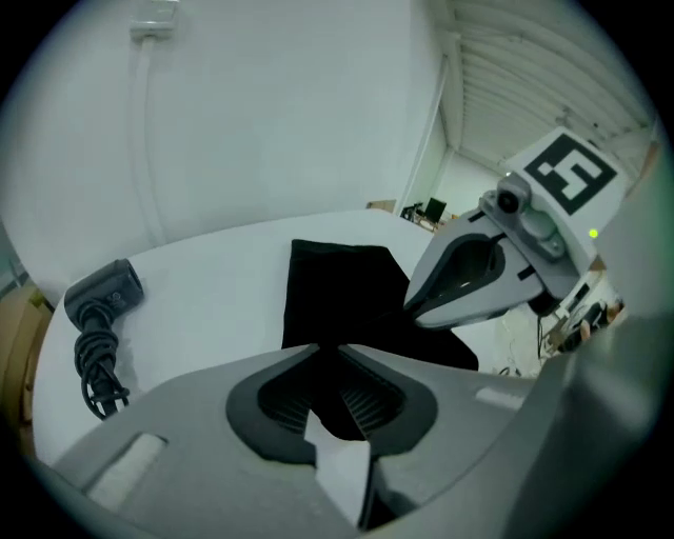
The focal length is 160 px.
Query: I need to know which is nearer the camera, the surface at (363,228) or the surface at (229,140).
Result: The surface at (229,140).
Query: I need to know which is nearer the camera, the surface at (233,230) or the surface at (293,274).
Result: The surface at (293,274).
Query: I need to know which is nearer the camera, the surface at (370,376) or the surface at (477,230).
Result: The surface at (370,376).
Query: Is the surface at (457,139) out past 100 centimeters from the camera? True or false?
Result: True.
